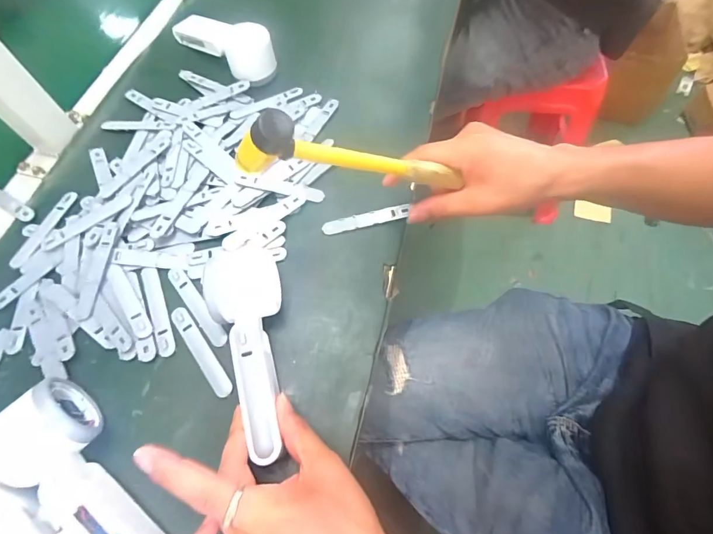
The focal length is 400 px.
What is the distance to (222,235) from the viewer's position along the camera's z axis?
0.395 m

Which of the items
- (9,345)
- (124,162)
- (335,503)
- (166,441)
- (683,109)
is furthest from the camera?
(683,109)

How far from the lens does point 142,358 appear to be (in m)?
0.349

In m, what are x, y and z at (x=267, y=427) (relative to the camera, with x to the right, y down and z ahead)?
(-0.065, 0.115, 0.293)

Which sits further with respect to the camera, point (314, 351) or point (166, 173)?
point (166, 173)

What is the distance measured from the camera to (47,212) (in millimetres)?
420

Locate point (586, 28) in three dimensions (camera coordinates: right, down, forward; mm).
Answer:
(440, -457, 741)

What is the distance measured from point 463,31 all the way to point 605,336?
654 millimetres

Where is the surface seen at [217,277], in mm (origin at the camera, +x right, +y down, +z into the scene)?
(-133, 9, 377)

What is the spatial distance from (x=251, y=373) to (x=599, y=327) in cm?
37.9

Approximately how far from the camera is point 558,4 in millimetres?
749

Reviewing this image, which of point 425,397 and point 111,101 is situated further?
point 111,101

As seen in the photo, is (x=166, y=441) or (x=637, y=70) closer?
(x=166, y=441)

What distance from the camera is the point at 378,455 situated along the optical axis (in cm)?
48.9

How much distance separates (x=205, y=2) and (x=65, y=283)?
458mm

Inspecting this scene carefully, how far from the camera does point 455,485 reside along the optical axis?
43.3cm

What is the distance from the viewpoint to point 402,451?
1.554ft

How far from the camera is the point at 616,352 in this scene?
0.434 meters

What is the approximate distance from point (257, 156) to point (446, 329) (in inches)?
11.74

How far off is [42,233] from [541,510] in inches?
21.65

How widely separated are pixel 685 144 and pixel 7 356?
25.04 inches

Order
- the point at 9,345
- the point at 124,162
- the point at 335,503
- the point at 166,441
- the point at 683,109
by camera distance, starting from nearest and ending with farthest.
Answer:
the point at 335,503, the point at 166,441, the point at 9,345, the point at 124,162, the point at 683,109

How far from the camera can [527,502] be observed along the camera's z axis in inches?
14.97
